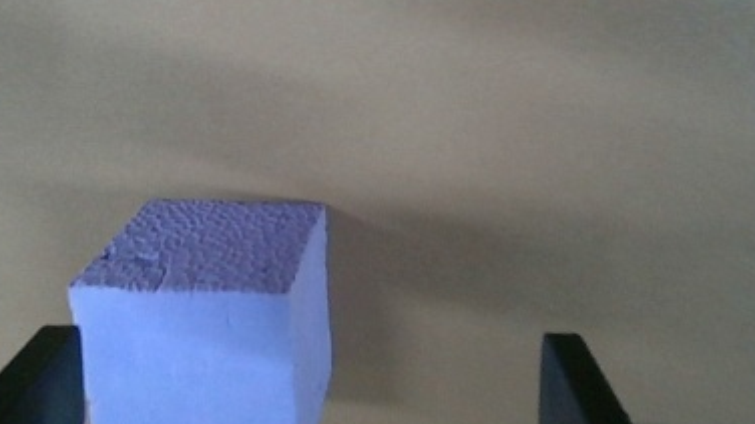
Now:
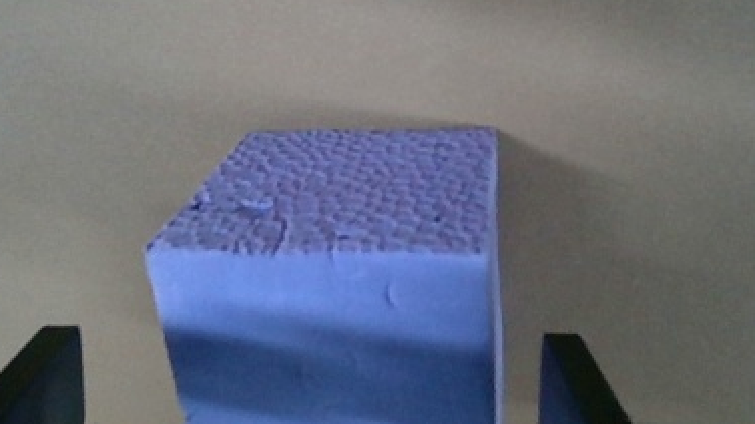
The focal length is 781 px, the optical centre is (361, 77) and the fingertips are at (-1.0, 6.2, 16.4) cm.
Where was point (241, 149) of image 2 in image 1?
[142, 214]
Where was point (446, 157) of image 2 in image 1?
[284, 225]
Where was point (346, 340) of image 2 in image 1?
[202, 350]
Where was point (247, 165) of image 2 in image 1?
[145, 227]
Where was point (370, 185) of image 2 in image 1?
[227, 244]
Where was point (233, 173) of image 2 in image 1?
[134, 232]
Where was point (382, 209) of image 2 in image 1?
[231, 262]
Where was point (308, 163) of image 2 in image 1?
[188, 226]
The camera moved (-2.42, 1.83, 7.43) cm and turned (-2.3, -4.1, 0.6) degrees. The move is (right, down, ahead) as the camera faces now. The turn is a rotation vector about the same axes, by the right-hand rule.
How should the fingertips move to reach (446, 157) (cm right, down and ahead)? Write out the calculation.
Same point in image 1: (284, 225)
Lens distortion: small
Corrected for the turn = (284, 225) rotated by (2.3, 4.1, -0.6) degrees = (342, 193)
Parallax in x = 342 − 446 = -104 px
Pixels from centre = 342 − 361 = -19 px
Depth = (focal length × move right − pixels from centre × move ahead) ÷ parallax = (781 × (-2.42) − (-19) × 7.43) ÷ (-104) = (-1890.02 − (-141.17)) ÷ (-104) = -1748.85 ÷ (-104) = 16.8 cm
Right of the camera = (x − centre x) × depth ÷ focal length = (446 − 361) × 16.8 ÷ 781 = 1.8 cm
Down from the camera = (y − centre y) × depth ÷ focal length = (157 − 77) × 16.8 ÷ 781 = 1.7 cm
From the fingertips = (right, down, depth) − fingertips = (1.8, 1.7, 16.8) − (-1.0, 6.2, 16.4) = (2.8, -4.5, 0.4) cm
Between the fingers? no
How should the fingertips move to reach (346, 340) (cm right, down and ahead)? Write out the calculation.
Same point in image 1: (202, 350)
Lens distortion: small
Corrected for the turn = (202, 350) rotated by (2.3, 4.1, -0.6) degrees = (264, 314)
Parallax in x = 264 − 346 = -82 px
Pixels from centre = 264 − 361 = -97 px
Depth = (focal length × move right − pixels from centre × move ahead) ÷ parallax = (781 × (-2.42) − (-97) × 7.43) ÷ (-82) = (-1890.02 − (-720.71)) ÷ (-82) = -1169.31 ÷ (-82) = 14.3 cm
Right of the camera = (x − centre x) × depth ÷ focal length = (346 − 361) × 14.3 ÷ 781 = -0.3 cm
Down from the camera = (y − centre y) × depth ÷ focal length = (340 − 77) × 14.3 ÷ 781 = 4.8 cm
From the fingertips = (right, down, depth) − fingertips = (-0.3, 4.8, 14.3) − (-1.0, 6.2, 16.4) = (0.7, -1.4, -2.1) cm
Between the fingers? maybe
